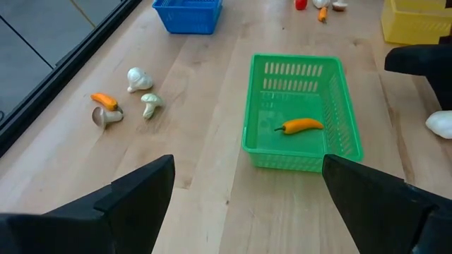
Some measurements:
Which way, left or right, would the garlic bulb at [438, 123] travel in the picture if someone kicked it straight away from the mushroom at [152, 101]? right
Picture this frame reflected across its horizontal center line. On which side of the mushroom at [152, 101], left or right, does the garlic bulb at [438, 123] land? right
